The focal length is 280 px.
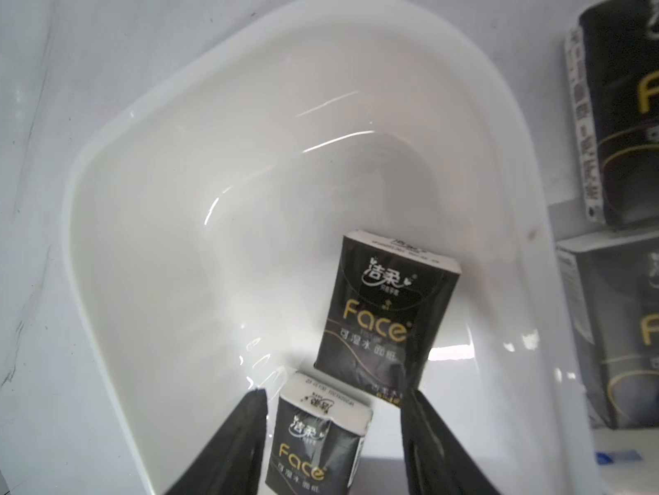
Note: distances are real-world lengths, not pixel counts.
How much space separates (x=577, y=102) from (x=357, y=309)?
0.10m

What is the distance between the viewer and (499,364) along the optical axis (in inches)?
4.81

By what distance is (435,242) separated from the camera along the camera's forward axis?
0.12m

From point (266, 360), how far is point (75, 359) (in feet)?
0.66

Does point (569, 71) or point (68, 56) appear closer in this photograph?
point (569, 71)

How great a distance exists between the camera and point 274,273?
0.15 metres

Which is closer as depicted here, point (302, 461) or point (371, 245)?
point (371, 245)

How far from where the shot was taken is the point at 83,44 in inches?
6.80

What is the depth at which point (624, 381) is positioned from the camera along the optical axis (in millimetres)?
89

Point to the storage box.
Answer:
(77, 257)

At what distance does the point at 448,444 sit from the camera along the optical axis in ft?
0.23

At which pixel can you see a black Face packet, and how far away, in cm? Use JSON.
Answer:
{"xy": [317, 450], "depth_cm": 13.6}

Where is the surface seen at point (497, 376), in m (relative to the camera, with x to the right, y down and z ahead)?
(0.076, 0.054, 0.123)

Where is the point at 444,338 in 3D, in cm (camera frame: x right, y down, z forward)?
(5.4, 4.0, 12.8)

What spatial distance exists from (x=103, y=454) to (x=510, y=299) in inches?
14.05

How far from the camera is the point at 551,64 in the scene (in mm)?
97

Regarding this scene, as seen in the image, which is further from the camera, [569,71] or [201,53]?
[201,53]

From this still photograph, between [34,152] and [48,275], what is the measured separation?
92mm

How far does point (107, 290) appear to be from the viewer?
120 millimetres
